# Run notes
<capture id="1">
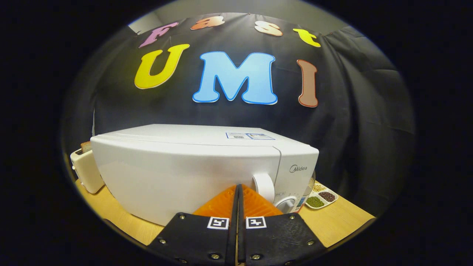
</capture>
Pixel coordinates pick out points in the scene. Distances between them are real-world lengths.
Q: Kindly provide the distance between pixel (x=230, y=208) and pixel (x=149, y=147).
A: 11.3 cm
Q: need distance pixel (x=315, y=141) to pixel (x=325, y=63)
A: 59.3 cm
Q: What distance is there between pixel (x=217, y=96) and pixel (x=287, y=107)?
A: 29.9 cm
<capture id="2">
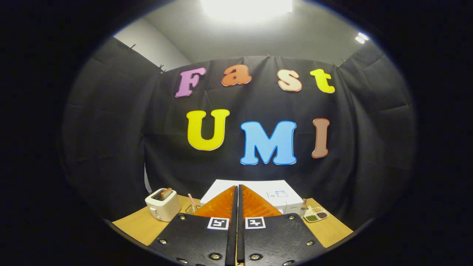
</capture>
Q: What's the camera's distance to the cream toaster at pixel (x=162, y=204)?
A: 41.1 cm
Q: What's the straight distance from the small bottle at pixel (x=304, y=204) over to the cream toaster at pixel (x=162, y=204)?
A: 64.2 cm
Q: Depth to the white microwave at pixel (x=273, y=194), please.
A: 45.8 cm
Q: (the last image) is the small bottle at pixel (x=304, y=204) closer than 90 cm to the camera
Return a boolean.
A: true
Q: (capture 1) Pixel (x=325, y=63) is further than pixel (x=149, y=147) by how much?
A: 36.1 cm
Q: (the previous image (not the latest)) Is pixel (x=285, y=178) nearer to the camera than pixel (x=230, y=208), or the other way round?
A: pixel (x=230, y=208)
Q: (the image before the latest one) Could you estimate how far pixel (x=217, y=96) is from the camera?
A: 43.7 cm
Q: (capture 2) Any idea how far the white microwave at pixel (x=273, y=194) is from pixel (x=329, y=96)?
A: 86.8 cm
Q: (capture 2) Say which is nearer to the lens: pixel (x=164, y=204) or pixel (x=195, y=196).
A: pixel (x=164, y=204)
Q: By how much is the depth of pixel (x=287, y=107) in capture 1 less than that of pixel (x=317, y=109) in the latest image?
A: 20.4 cm
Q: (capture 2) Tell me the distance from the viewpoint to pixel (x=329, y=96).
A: 68.0 cm
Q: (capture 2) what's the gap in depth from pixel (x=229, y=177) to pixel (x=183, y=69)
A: 15.6 cm
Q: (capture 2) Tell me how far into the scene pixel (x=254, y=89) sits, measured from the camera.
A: 76.3 cm
